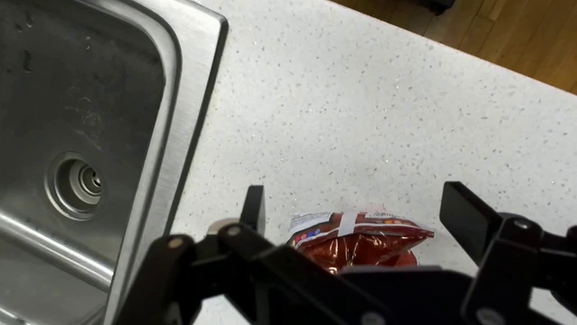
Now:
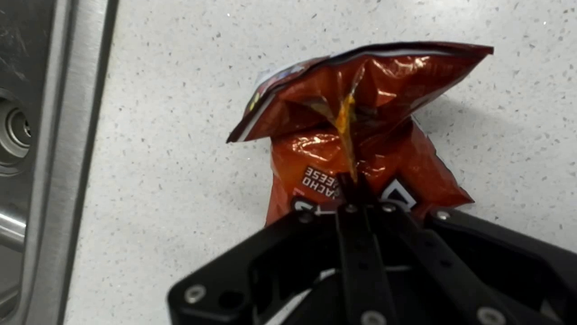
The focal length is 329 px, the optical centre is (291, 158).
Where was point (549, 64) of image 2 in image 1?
hidden
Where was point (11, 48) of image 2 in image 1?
[92, 127]
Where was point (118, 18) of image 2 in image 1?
[195, 157]
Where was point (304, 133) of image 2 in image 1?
hidden
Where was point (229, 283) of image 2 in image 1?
on the gripper
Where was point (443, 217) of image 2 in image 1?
on the gripper
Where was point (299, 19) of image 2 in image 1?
[320, 173]
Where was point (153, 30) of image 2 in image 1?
[218, 168]
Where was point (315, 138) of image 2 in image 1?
hidden
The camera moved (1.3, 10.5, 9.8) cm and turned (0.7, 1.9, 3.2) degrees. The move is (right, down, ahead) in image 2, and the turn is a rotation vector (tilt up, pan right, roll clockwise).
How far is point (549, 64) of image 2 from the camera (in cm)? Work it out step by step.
Match in image 1: hidden, so can't triangulate
Estimated depth ≈ 19.4 cm
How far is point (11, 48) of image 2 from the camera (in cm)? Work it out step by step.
Match in image 1: (92, 127)
Lens distortion: small
Without the rotation = (92, 127) rotated by (-0.7, -1.9, -3.2) degrees = (76, 142)
Parallax in y = 142 - 48 = 94 px
Pixels from centre = 142 - 158 = -16 px
Depth = (focal length · move down - pixels from centre · move ahead) / parallax = (329 · 10.5 - (-16) · 9.8) / 94 = (3454.5 - (-156.8)) / 94 = 3611.3 / 94 = 38.4 cm
